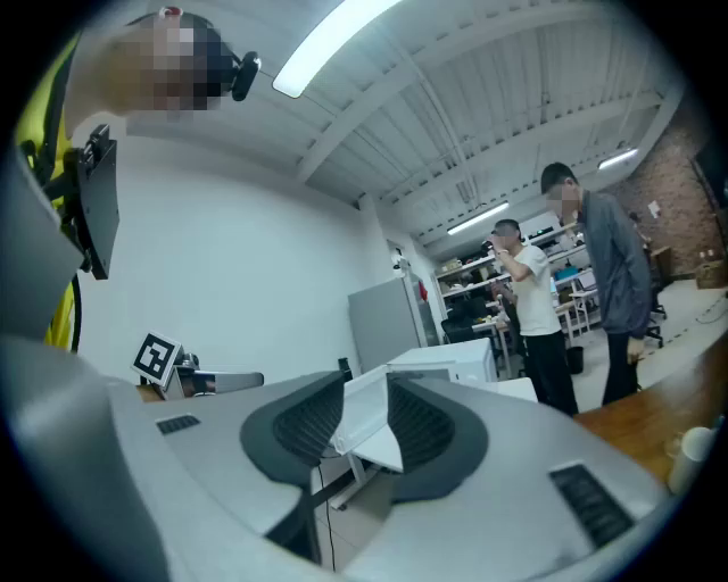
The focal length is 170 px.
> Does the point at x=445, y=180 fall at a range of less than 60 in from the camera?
no
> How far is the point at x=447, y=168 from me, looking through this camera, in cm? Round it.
187 cm
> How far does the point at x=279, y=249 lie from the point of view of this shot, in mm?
1203 mm
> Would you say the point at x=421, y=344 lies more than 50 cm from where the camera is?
yes
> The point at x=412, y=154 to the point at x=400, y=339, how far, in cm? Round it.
197 cm
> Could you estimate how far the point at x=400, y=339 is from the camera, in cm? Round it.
114 cm
